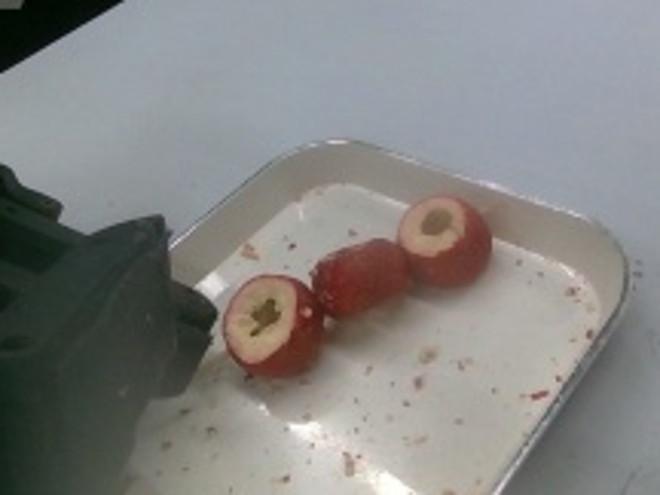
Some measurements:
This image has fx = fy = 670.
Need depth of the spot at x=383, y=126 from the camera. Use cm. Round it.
That's 30 cm.

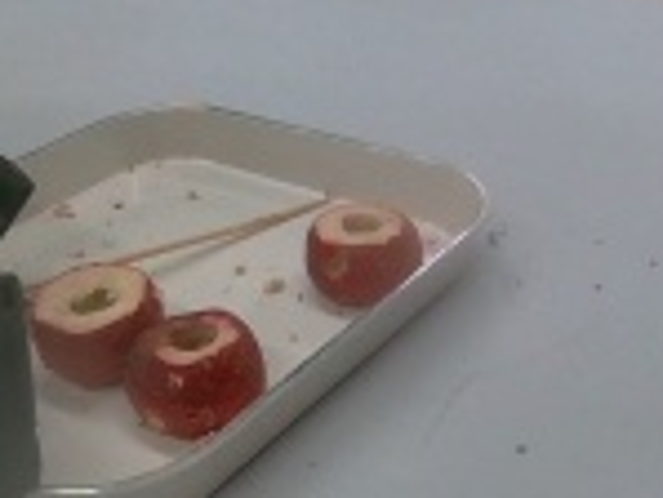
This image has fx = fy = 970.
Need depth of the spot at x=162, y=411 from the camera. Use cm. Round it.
That's 20 cm.

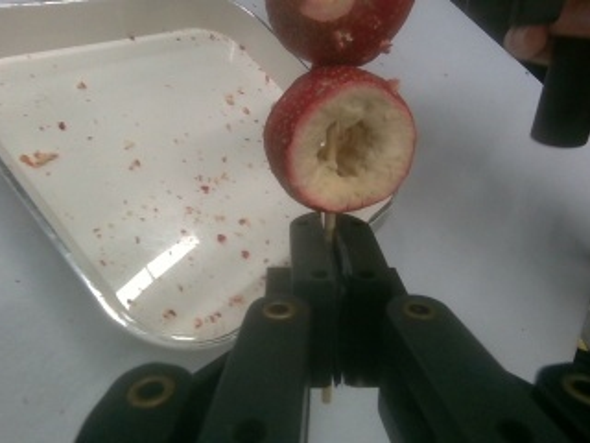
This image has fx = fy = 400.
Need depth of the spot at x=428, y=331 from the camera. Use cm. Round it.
That's 6 cm.

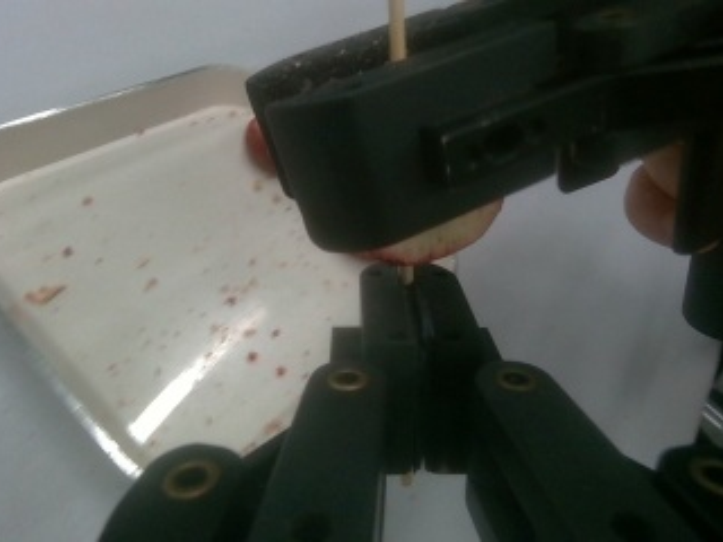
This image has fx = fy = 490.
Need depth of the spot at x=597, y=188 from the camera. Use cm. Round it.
That's 31 cm.

